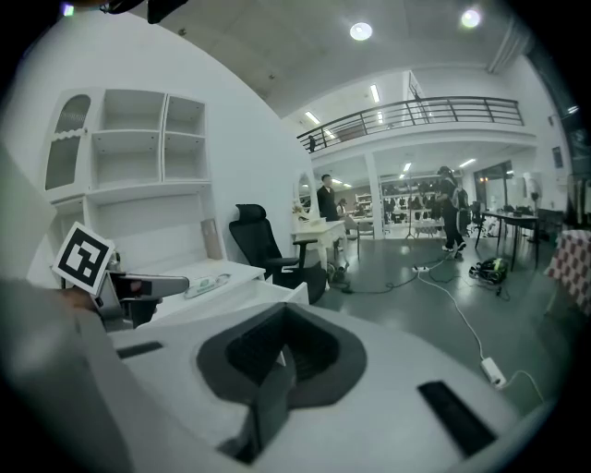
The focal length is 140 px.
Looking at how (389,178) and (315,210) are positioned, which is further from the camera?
(389,178)

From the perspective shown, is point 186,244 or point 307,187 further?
point 307,187

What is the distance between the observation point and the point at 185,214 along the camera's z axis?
0.808 meters

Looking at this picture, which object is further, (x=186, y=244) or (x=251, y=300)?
(x=186, y=244)

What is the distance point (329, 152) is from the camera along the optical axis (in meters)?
3.501

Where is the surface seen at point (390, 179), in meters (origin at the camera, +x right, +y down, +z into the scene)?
(2.719, -1.564, 3.267)

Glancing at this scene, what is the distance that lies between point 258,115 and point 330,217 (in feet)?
6.710

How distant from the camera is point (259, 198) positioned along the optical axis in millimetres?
1328

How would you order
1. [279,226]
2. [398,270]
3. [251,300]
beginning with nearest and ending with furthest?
[251,300] → [279,226] → [398,270]

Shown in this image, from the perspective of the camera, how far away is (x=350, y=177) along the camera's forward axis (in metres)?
3.826

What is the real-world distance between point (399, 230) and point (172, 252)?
14.498 feet

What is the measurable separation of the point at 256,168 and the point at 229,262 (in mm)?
975

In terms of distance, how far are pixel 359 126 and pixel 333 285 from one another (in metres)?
4.082

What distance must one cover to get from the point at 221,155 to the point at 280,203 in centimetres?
79.9

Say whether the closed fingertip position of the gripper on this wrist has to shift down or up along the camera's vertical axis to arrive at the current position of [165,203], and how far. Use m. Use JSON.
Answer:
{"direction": "up", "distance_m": 0.259}

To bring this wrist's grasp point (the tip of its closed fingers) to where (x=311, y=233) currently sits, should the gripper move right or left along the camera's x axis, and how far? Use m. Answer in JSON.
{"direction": "right", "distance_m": 0.230}

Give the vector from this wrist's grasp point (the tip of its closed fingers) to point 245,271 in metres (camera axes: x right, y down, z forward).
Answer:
(-0.217, 0.115, 0.528)

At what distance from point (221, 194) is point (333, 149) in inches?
141.97

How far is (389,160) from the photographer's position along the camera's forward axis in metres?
3.219

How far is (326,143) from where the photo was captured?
3600mm

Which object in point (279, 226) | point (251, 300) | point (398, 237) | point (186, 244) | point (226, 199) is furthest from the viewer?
point (398, 237)

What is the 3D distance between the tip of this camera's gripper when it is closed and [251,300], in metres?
0.578

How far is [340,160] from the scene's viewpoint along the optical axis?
343.9 cm

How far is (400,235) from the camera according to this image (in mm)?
3149

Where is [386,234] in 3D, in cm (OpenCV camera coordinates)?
(259.0, -4.6, 342.0)

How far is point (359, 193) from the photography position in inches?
148.68

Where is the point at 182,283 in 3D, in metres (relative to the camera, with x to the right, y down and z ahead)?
(-0.171, 0.074, 0.179)
